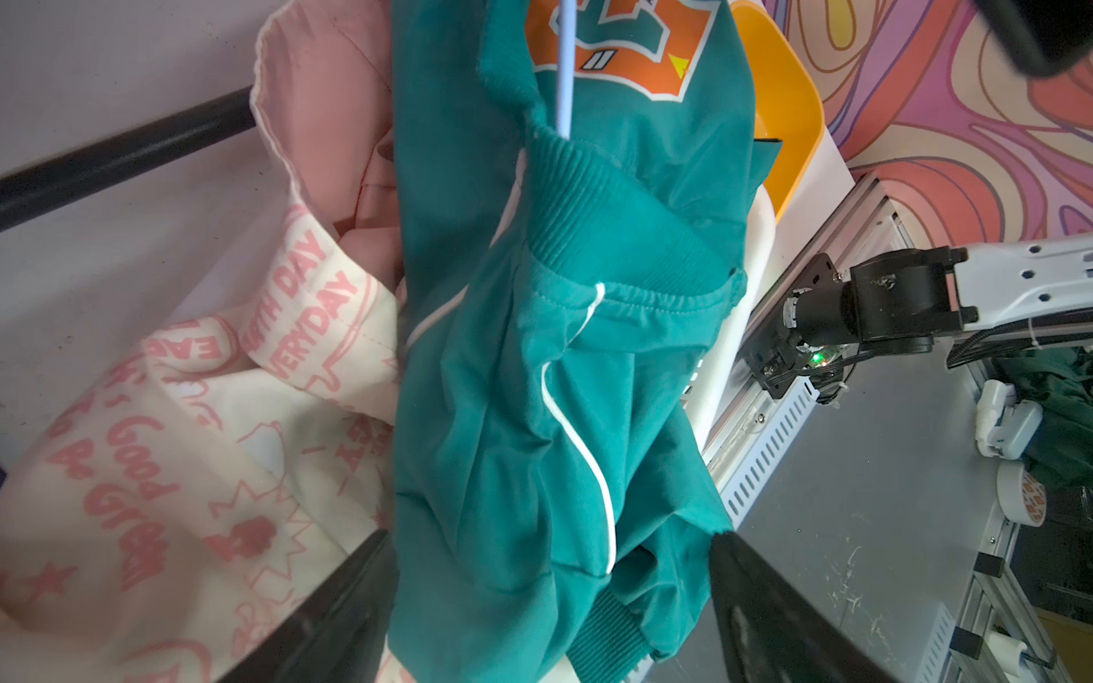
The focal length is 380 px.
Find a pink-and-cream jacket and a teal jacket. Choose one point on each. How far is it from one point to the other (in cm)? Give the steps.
Pink-and-cream jacket: pixel (177, 473), depth: about 11.4 cm
Teal jacket: pixel (533, 365), depth: about 11.1 cm
Difference in the image plane: about 11.0 cm
Depth difference = 11.4 - 11.1 = 0.3 cm
Straight-line distance = sqrt(difference in the image plane^2 + depth difference^2) = sqrt(11.0^2 + 0.3^2) = 11.0 cm
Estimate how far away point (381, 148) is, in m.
0.194
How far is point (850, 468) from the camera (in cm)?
46.9
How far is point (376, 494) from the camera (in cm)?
15.6
